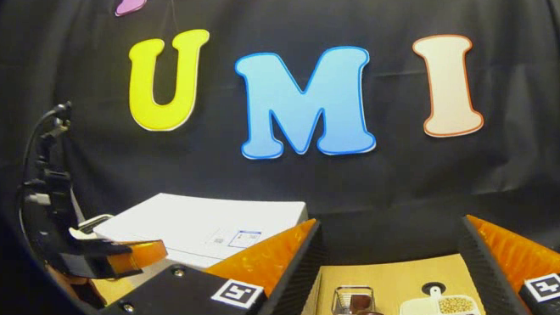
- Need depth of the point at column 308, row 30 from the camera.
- 62.7 centimetres.
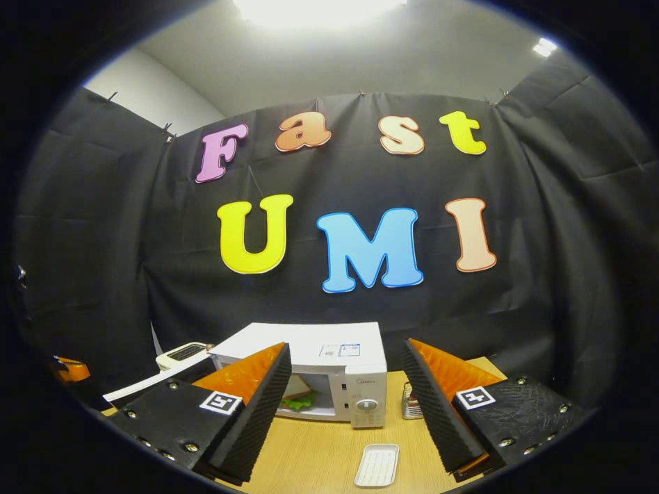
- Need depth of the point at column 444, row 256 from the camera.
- 69.5 centimetres.
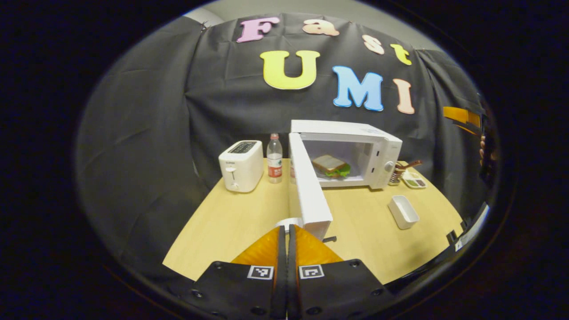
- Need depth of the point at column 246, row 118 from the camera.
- 74.6 centimetres.
